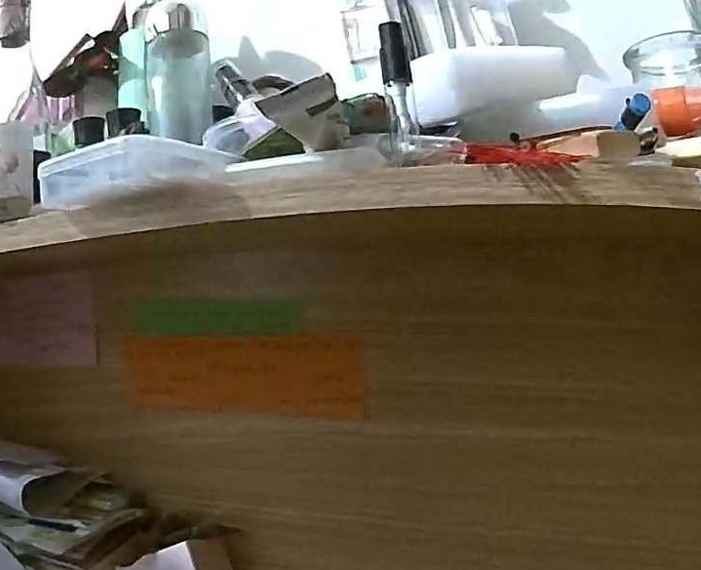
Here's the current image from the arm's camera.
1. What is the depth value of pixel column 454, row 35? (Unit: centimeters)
about 39 cm
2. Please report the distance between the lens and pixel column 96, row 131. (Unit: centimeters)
about 36 cm
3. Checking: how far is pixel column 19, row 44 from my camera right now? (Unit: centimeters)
about 32 cm
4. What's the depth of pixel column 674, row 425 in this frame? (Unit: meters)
about 0.39 m
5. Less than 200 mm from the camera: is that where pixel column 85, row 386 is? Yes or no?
no
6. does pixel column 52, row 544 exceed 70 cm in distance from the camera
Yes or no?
no
